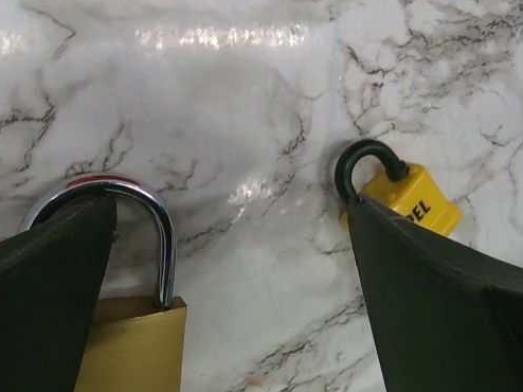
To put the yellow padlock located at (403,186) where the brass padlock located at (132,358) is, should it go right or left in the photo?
Left.
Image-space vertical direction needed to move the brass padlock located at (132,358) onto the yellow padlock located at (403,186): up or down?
Up.
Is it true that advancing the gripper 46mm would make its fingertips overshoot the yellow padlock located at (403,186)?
Yep.
